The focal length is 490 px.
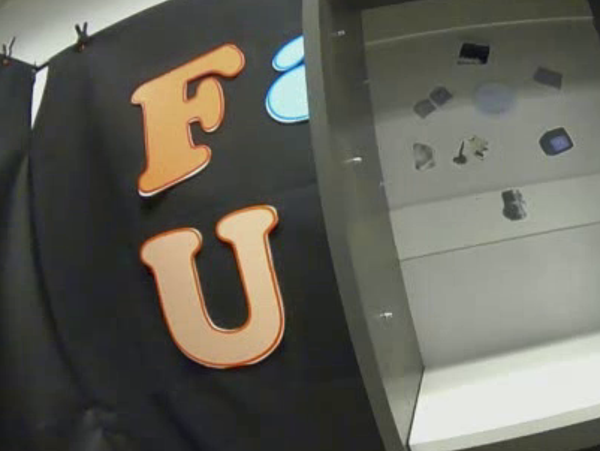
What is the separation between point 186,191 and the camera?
3.230 ft

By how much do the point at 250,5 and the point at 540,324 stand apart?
3.289 feet

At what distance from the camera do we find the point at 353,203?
1.364ft

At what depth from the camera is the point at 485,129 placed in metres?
0.641

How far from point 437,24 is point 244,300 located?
0.642 meters

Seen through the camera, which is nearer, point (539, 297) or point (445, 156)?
point (539, 297)

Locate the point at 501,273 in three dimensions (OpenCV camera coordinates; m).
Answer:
(0.272, 0.073, 0.602)

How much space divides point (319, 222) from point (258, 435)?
1.615 feet

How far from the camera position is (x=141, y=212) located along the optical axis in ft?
3.319

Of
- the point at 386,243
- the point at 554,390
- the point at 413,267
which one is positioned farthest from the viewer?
the point at 413,267

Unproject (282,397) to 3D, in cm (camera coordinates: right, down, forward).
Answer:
(-5.5, 36.6, 88.5)

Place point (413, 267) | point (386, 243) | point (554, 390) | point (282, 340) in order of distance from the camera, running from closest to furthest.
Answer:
point (554, 390) → point (386, 243) → point (413, 267) → point (282, 340)

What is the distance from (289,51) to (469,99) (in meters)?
0.478

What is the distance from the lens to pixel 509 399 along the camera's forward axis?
375mm

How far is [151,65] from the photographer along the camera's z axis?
1079 millimetres

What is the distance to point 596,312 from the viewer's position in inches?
21.76

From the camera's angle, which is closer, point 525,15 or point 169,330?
point 525,15

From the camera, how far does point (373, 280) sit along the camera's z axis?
1.393ft

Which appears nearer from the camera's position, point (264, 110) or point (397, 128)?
point (397, 128)

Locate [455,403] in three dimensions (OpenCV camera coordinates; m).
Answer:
(0.139, 0.193, 0.409)

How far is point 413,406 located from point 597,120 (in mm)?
528

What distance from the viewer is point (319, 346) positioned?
86.5 centimetres

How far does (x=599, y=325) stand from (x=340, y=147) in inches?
18.16
